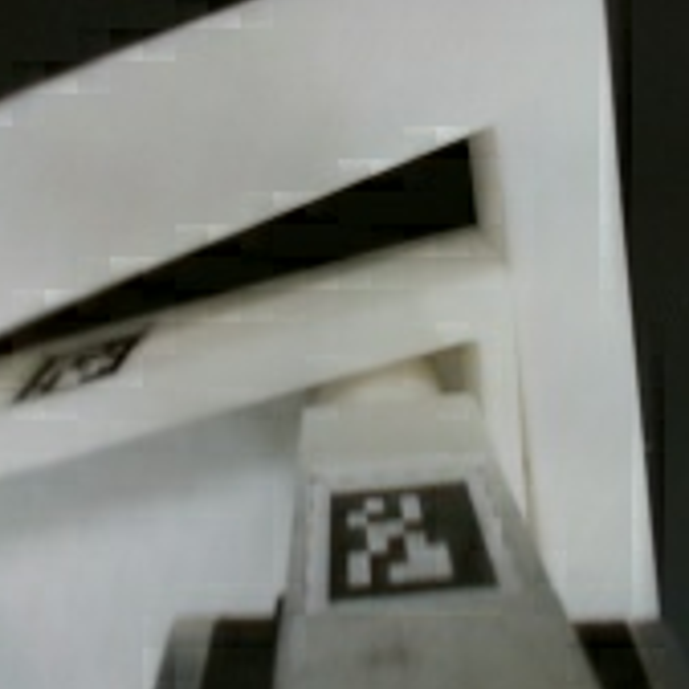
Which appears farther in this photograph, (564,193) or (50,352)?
(50,352)

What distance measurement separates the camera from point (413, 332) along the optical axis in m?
0.112

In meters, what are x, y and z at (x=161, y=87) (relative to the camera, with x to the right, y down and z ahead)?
(-0.031, -0.024, 0.109)

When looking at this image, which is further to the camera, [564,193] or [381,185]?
[381,185]

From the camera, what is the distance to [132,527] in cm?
14.5

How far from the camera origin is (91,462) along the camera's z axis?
0.143 m

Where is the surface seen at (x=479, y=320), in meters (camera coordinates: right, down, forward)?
(0.024, -0.002, 0.114)

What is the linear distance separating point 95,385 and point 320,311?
41mm

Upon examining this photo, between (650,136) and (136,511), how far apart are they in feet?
0.398

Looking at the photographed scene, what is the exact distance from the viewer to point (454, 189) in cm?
13.7

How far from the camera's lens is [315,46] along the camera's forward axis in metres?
0.108

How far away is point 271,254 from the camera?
139 mm

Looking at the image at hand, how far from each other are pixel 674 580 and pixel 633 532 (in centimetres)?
4.1

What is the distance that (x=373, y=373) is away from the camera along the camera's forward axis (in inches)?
4.32

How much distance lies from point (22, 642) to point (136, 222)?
0.232ft

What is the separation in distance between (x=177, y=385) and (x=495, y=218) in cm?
6.0

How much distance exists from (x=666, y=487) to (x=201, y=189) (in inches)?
4.37

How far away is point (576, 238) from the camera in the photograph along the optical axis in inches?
4.40

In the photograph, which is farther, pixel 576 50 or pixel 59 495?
pixel 59 495

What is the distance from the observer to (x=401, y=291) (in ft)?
0.366

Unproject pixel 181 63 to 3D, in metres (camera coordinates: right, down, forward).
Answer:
(-0.027, -0.026, 0.108)
